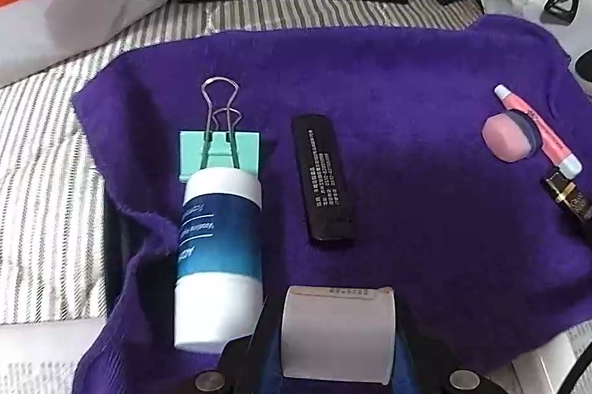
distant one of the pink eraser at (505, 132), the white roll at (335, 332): pink eraser
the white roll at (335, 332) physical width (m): 0.030
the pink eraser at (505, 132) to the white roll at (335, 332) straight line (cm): 18.9
